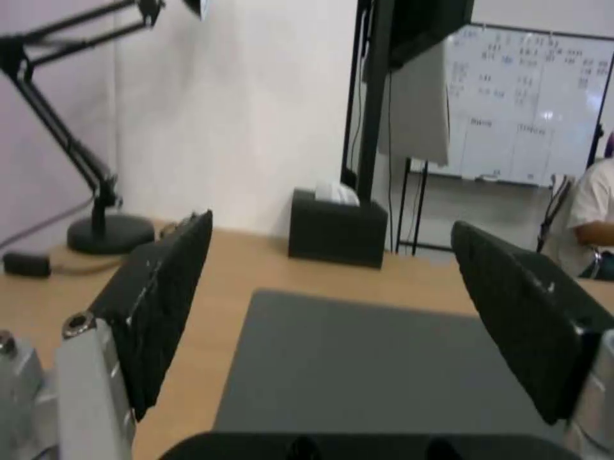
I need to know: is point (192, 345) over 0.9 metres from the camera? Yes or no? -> No
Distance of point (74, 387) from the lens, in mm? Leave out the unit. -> 62
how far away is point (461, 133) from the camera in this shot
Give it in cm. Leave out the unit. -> 262.8
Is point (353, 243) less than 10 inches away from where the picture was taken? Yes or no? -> No
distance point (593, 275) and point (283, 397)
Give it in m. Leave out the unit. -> 2.057
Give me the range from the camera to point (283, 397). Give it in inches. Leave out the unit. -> 12.5
